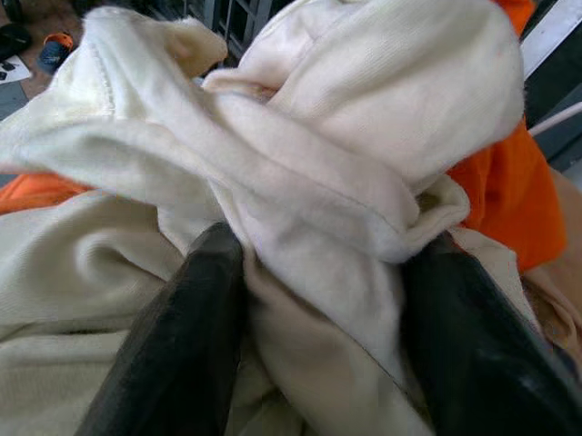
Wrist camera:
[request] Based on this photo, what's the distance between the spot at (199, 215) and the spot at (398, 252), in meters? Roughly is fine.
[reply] Approximately 0.05 m
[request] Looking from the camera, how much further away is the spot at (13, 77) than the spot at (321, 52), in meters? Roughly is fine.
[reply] Approximately 0.89 m
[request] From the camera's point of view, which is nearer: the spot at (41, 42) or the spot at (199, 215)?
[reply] The spot at (199, 215)
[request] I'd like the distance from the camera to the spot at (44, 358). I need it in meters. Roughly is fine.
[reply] Approximately 0.08 m
